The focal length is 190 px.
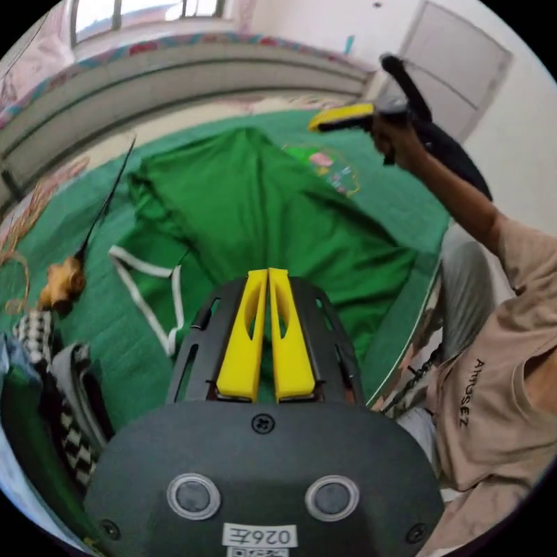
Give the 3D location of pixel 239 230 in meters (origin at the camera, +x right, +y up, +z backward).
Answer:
(-0.064, 0.079, -0.314)

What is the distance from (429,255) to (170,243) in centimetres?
59.9

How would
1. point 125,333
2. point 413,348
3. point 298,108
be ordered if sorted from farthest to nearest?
point 298,108 > point 413,348 > point 125,333

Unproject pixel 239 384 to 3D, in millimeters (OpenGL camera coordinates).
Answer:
(-14, -38, -63)

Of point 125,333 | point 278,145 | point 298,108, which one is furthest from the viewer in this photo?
point 298,108

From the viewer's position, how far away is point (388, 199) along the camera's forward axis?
0.49 metres

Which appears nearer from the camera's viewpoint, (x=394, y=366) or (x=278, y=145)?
(x=394, y=366)

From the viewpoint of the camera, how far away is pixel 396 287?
34.9 centimetres

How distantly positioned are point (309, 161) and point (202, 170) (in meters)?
0.29

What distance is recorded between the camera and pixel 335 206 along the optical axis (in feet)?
1.32

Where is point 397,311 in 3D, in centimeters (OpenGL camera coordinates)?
(22.9, -6.4, -33.2)

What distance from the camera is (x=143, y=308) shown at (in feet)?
0.79

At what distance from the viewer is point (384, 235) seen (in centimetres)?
40.5

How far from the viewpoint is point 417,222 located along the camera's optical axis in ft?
1.56

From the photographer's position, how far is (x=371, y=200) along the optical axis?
0.47 metres

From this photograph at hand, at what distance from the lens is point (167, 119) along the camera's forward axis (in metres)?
0.49

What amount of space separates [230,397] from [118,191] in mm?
474

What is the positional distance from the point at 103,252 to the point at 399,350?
56.5 cm

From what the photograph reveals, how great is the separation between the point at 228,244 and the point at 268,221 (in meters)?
0.09

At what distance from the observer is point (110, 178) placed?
306 mm

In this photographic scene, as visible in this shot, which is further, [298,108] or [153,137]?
[298,108]

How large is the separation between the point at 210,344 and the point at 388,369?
32.6 cm

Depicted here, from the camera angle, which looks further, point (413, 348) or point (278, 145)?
point (278, 145)
